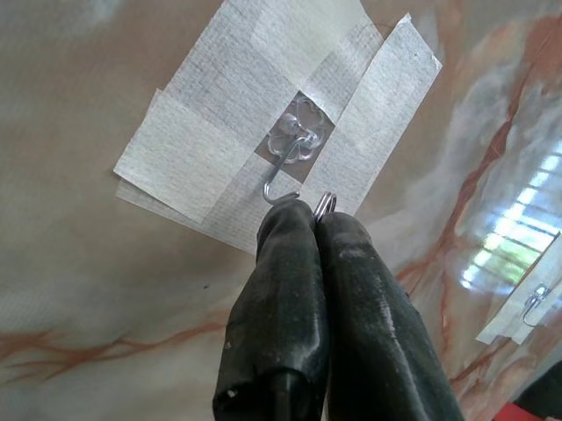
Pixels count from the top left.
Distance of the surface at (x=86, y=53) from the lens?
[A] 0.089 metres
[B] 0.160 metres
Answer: [A] 0.089 metres
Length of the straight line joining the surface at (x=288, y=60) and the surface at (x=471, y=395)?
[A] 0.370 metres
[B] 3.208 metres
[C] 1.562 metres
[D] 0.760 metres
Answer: [A] 0.370 metres
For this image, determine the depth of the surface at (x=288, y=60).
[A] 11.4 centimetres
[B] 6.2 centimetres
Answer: [A] 11.4 centimetres
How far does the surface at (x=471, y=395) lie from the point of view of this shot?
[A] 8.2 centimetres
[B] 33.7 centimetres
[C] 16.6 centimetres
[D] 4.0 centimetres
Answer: [B] 33.7 centimetres
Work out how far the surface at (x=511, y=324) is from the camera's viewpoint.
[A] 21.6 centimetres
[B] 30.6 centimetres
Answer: [B] 30.6 centimetres
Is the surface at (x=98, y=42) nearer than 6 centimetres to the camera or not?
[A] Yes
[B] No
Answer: [B] No
